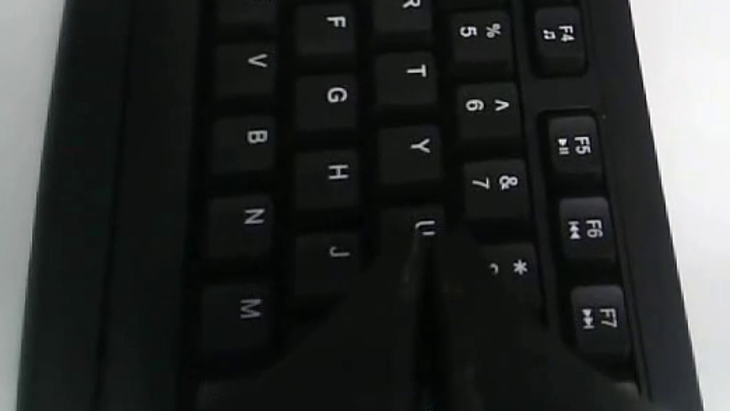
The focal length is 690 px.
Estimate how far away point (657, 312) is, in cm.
14.9
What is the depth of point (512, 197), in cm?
15.5
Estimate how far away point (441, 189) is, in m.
0.157
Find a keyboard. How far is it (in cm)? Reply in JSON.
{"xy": [350, 34], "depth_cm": 17.0}
